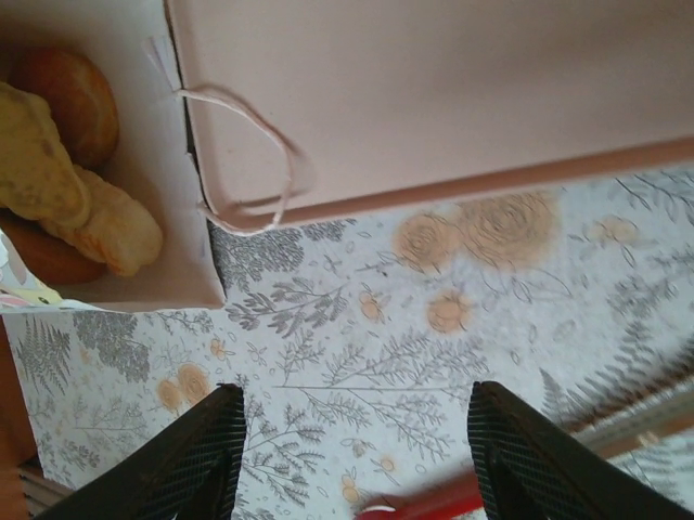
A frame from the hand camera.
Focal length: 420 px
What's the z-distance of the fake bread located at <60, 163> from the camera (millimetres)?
approx. 261 mm
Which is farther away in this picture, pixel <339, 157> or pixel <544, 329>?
pixel <339, 157>
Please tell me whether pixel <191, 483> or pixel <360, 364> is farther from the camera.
pixel <360, 364>
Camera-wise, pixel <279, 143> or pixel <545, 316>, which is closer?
pixel <545, 316>
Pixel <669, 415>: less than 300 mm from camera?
yes
